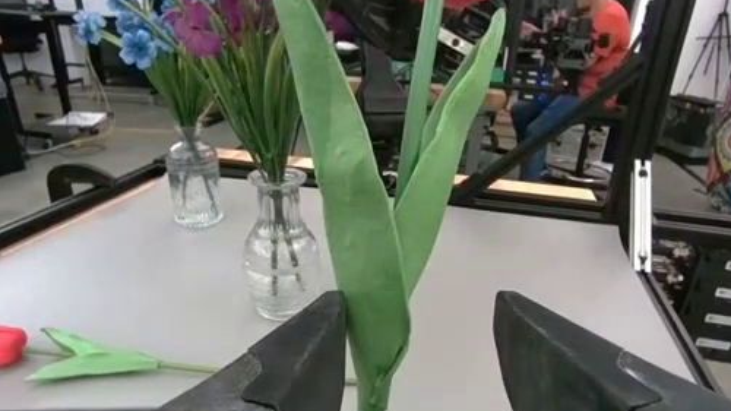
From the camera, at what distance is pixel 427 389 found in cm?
36.8

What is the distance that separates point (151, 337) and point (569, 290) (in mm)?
431

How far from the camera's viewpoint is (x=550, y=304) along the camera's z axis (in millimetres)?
490

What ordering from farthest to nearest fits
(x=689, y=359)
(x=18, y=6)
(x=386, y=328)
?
(x=18, y=6), (x=689, y=359), (x=386, y=328)

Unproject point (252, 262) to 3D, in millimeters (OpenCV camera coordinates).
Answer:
(-103, 52, 432)

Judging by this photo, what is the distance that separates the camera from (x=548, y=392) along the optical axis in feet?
0.250

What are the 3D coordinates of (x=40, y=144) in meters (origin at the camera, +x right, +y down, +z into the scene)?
(-2.849, -0.533, 4.225)

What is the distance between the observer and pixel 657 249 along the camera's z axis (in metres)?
0.670

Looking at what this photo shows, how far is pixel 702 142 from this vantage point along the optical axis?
3.910m

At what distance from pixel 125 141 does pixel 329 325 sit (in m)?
4.802

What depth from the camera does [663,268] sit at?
0.673 meters

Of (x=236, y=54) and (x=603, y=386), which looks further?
(x=236, y=54)

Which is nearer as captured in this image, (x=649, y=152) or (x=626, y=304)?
(x=626, y=304)

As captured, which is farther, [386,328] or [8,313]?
[8,313]

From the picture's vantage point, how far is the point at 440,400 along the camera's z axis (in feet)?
1.174

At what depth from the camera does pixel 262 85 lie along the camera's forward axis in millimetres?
364

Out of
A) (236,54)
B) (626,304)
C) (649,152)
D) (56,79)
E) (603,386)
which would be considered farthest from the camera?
(56,79)

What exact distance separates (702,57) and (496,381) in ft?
18.477

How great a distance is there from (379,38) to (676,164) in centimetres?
444.0

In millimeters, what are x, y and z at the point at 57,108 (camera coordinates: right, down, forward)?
(-3107, -969, 4889)

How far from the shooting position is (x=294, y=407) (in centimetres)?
6.3

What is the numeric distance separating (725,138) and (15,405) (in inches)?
154.34

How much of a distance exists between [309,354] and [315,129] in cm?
4.9
